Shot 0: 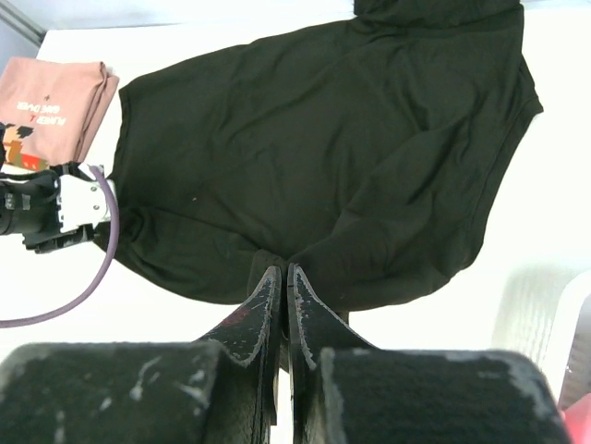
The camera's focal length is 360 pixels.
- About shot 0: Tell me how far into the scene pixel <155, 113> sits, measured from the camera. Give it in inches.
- 23.2 inches.
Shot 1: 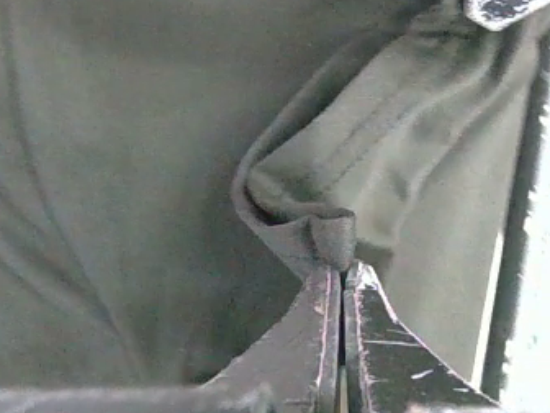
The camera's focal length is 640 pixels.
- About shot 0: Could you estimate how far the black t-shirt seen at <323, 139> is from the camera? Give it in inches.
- 19.1 inches.
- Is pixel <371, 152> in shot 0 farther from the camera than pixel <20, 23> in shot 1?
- Yes.
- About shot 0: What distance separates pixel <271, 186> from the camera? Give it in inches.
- 19.3 inches.
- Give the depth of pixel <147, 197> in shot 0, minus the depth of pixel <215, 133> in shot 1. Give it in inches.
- 13.0 inches.
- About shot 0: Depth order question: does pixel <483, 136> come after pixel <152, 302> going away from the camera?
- No.
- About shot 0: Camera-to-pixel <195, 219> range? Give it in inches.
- 20.3 inches.
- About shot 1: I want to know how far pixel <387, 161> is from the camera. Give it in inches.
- 8.9 inches.
